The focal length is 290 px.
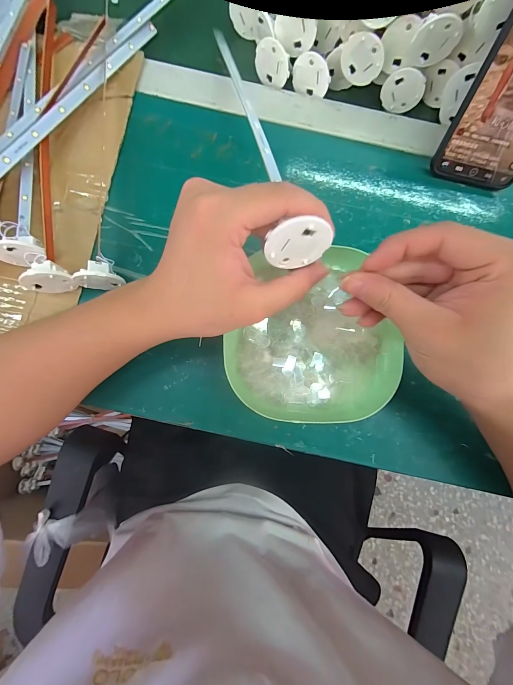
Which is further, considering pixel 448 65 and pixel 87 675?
pixel 448 65

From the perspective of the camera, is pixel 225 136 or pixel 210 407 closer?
pixel 210 407

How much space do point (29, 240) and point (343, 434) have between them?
0.305 m

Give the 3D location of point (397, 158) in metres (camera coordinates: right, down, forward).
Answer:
(0.139, -0.181, 0.284)

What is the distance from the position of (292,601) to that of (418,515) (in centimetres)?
93.2

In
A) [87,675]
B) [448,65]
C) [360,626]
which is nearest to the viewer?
[87,675]

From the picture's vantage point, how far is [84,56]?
0.265 meters

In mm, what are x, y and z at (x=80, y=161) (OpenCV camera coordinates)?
(-164, -169, 269)

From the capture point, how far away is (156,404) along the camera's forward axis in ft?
0.813

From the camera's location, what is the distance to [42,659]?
171mm

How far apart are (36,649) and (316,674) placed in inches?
7.21

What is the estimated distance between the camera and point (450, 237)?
0.148 m

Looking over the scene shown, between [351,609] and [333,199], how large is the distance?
1.238ft

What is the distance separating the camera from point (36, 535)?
37.3 centimetres

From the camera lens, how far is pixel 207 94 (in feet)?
0.929

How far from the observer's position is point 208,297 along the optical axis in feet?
0.538

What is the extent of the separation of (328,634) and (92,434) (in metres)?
0.349

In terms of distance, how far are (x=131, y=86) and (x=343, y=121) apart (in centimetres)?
21.1

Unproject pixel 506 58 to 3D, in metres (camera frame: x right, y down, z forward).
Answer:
(0.190, -0.216, 0.220)

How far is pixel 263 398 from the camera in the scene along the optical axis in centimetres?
23.9

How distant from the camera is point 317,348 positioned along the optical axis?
249mm

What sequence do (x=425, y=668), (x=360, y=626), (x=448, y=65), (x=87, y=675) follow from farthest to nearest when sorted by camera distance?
(x=448, y=65) → (x=360, y=626) → (x=425, y=668) → (x=87, y=675)

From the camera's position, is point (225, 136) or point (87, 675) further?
point (225, 136)
